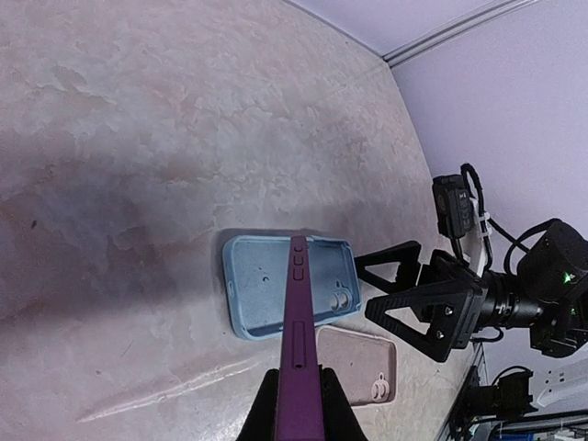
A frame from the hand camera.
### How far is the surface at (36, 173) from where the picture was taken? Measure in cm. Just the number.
14.2

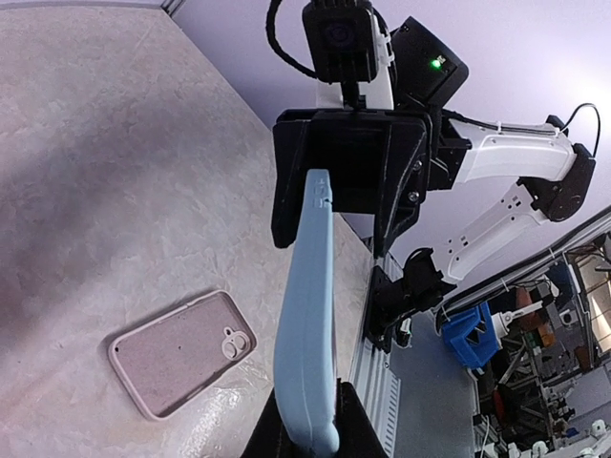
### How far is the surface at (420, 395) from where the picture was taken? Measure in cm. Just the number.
56.5

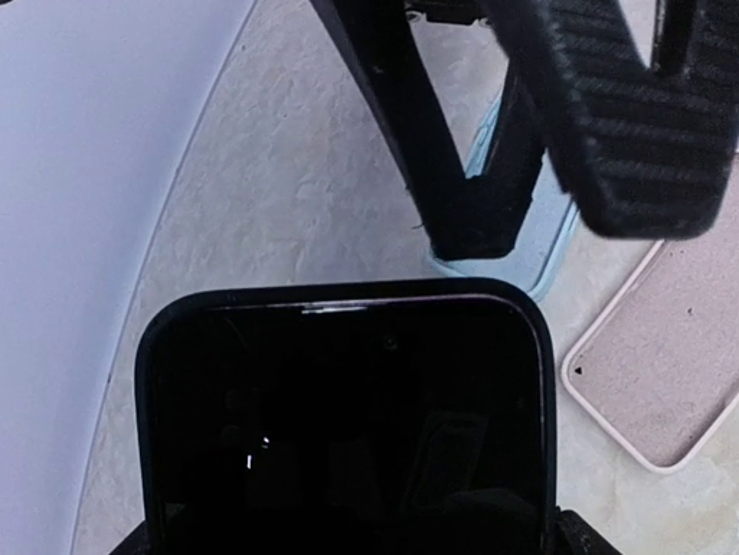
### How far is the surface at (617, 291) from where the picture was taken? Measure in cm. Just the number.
22.7

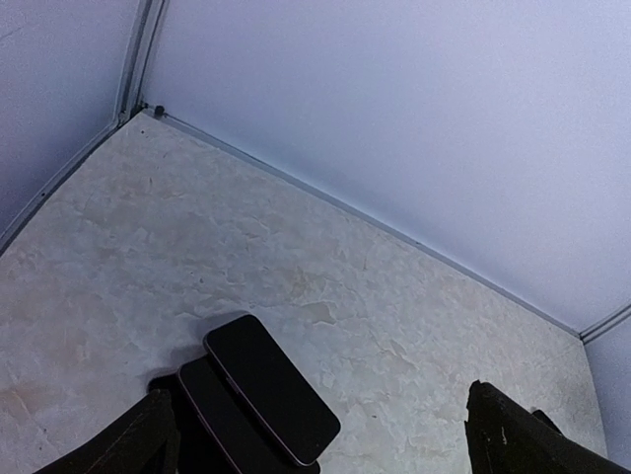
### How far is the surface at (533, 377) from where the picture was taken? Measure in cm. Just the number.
51.0

